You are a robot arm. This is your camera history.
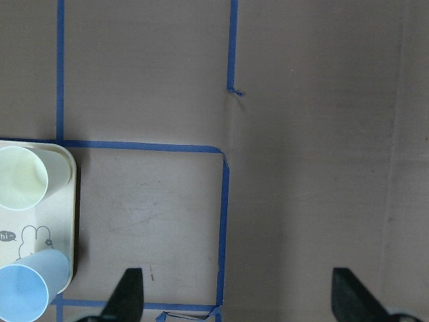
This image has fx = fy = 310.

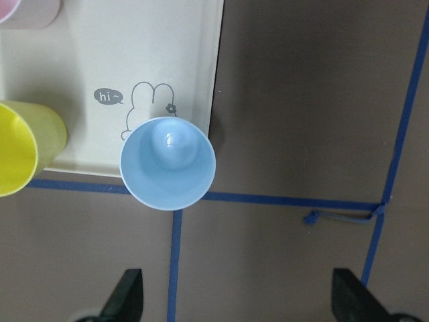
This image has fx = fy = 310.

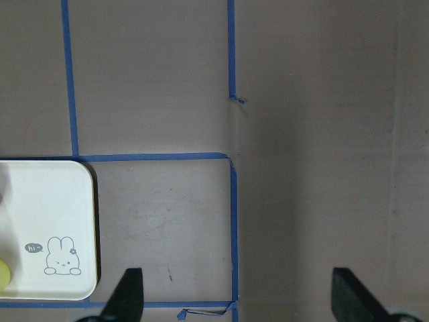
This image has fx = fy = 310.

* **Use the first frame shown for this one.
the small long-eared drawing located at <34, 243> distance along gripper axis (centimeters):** 28.7
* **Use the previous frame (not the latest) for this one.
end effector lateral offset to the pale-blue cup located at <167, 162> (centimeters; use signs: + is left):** 6.4
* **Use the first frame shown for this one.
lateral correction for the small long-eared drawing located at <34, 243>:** left
